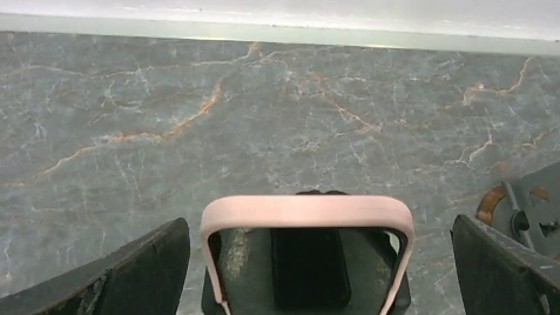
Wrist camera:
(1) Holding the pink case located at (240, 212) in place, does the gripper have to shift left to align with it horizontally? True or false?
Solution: true
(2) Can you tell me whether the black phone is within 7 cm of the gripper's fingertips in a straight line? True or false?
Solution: true
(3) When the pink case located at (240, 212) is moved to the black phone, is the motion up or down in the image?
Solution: down
